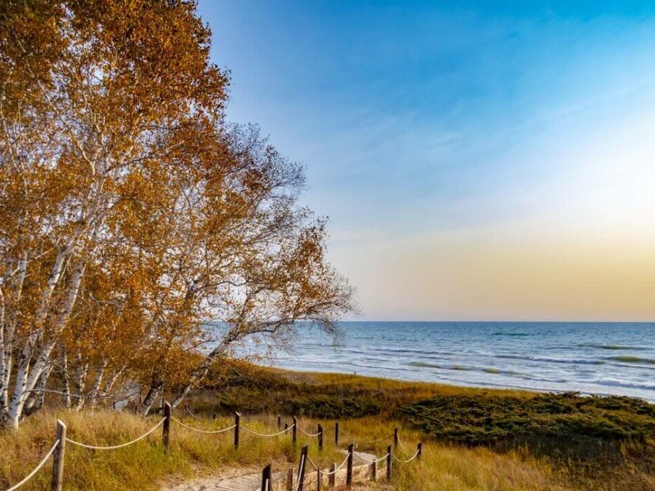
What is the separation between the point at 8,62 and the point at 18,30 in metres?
0.79

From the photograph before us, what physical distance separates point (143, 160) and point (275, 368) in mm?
34399

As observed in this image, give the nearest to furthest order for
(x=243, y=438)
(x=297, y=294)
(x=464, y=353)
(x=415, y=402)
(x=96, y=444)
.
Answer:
(x=96, y=444) < (x=243, y=438) < (x=297, y=294) < (x=415, y=402) < (x=464, y=353)

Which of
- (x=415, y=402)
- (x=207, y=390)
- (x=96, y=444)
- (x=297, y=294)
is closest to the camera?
(x=96, y=444)

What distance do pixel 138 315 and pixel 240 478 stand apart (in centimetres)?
437

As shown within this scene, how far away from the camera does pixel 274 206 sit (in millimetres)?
15017

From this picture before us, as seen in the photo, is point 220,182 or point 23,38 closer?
point 23,38

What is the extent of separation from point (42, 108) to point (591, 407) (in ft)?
85.9

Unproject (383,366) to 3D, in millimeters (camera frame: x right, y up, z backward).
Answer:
(6651, -14389, -53718)

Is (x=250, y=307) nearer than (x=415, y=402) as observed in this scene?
Yes

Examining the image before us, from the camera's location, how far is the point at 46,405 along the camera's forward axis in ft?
46.1

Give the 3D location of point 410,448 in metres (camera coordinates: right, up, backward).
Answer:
(2.99, -7.27, -16.18)

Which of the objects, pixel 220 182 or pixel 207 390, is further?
pixel 207 390

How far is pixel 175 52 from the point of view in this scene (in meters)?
10.5

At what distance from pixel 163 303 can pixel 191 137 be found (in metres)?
4.23

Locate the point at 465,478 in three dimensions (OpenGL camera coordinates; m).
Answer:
(3.87, -6.54, -12.65)

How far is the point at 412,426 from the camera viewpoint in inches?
876

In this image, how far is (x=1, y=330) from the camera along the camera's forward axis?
921cm

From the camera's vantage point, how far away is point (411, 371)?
160 feet

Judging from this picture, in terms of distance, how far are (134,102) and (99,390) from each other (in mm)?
8248

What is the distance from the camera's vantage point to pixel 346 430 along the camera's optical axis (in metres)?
21.3

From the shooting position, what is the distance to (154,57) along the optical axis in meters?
10.4

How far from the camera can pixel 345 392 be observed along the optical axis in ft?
104
